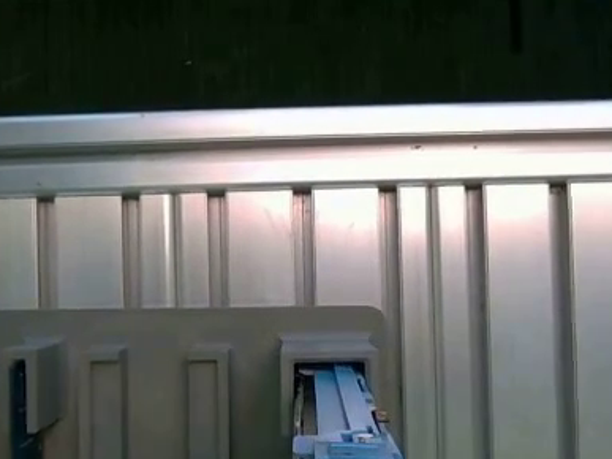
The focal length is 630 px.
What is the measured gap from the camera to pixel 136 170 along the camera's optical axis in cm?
29.0

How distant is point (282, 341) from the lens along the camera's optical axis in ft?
0.885

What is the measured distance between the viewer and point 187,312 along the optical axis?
0.278 m

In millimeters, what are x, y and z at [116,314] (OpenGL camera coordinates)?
(-85, -38, -278)

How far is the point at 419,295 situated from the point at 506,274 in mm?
42

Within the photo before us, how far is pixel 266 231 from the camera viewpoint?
0.949ft

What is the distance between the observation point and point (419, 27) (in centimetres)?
110.6

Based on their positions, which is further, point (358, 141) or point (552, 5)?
point (552, 5)

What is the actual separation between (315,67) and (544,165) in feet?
2.784

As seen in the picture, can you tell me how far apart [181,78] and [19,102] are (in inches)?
11.19

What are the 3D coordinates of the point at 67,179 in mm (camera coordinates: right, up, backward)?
(-110, 23, -289)

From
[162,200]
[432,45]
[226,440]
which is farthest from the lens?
[432,45]

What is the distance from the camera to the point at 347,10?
1103 millimetres

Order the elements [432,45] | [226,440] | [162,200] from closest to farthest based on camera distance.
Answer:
[226,440] < [162,200] < [432,45]

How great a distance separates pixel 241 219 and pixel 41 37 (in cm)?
96.7

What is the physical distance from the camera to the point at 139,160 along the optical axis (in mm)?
290

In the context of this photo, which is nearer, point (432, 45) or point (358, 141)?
point (358, 141)

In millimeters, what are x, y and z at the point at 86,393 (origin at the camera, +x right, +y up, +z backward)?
(-95, -71, -268)

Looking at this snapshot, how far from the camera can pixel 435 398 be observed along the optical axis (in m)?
0.286

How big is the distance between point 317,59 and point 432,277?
0.869 m

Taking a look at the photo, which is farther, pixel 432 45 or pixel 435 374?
pixel 432 45

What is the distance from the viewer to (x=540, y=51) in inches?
43.85

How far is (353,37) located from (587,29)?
41.7 centimetres
